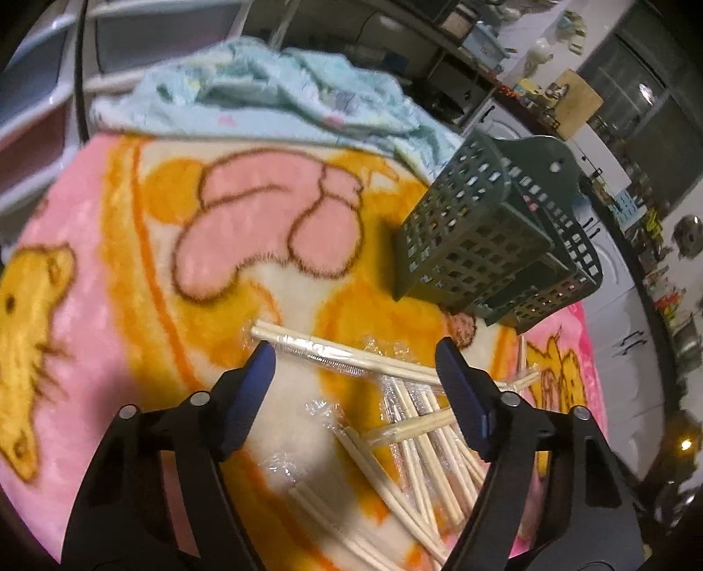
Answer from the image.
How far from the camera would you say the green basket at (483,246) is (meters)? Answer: That's 0.153 meters.
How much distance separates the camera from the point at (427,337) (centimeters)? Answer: I'd estimate 19.4 centimeters.
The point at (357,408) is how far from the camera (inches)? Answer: It's roughly 5.7 inches from the lens.
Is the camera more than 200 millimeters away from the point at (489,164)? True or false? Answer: False
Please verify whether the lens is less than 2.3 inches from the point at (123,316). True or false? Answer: False
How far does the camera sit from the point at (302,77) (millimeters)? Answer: Roughly 275 millimeters.
